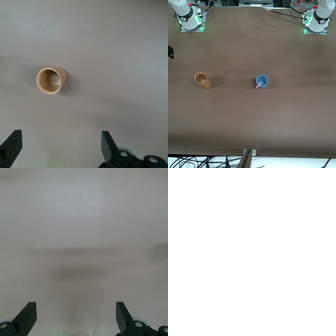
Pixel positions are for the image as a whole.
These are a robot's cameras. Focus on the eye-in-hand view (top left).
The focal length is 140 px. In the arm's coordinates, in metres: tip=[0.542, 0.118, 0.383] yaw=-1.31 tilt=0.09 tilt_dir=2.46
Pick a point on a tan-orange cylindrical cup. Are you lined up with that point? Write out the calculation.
Tan-orange cylindrical cup: at (50, 80)
Where the gripper would land: (75, 83)
Offset right in the image ≈ -0.095 m
Offset up in the image ≈ 0.014 m
Image right, in the arm's axes = (cos(yaw), sin(yaw)) = (cos(-1.31), sin(-1.31)) = (0.258, -0.966)
Image up, in the arm's axes = (-sin(yaw), cos(yaw)) = (0.966, 0.258)
Move = offset right × image right + offset up × image up = -0.095 × (0.258, -0.966) + 0.014 × (0.966, 0.258) = (-0.011, 0.095) m
New position = tip + move = (0.542, 0.118) + (-0.011, 0.095) = (0.531, 0.213) m
Distance to move = √((-0.011)² + 0.095²) = 0.096 m
Lined up (within 0.02 m)? 0.096 ≥ 0.02, so no
